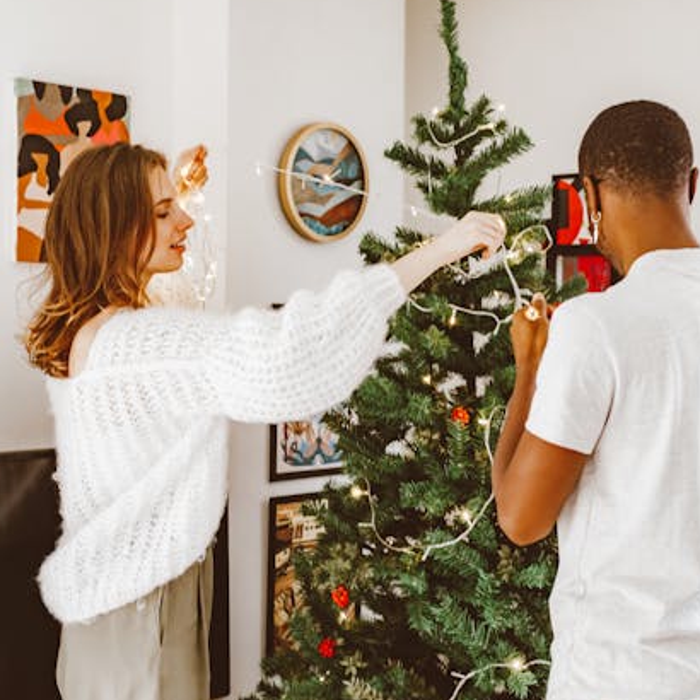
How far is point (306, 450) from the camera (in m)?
3.002
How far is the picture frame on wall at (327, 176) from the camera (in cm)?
300.8
